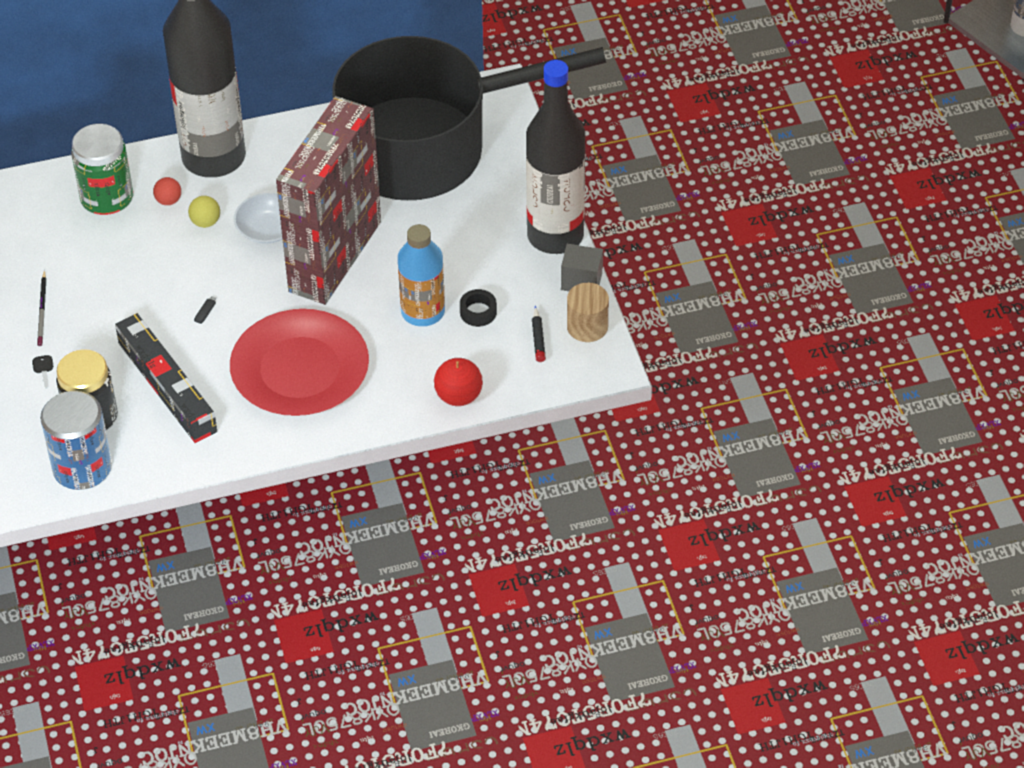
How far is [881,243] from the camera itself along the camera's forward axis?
15.522ft

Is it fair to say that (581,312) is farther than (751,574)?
No

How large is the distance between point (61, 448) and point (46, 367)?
0.716ft

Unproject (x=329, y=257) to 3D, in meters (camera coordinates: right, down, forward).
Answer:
(-0.233, -0.162, 3.549)

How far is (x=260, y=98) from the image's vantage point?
4.14 m

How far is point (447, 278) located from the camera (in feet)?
11.88

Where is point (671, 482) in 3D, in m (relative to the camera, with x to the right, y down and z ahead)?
(0.254, 0.157, 4.411)

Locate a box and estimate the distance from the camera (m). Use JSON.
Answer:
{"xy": [329, 200], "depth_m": 3.484}

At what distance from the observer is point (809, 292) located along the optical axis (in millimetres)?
4662

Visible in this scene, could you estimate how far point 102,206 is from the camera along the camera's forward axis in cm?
367.8

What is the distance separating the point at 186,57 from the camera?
357.0cm

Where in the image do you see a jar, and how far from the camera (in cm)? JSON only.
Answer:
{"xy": [101, 169], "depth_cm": 362.7}

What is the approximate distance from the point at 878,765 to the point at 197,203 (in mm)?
1312

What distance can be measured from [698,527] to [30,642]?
1048 mm

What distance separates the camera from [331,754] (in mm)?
4097

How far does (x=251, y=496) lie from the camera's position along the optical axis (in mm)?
4402

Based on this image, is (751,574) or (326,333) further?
(751,574)

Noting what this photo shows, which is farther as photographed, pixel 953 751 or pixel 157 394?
pixel 953 751

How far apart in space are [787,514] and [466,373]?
3.496ft
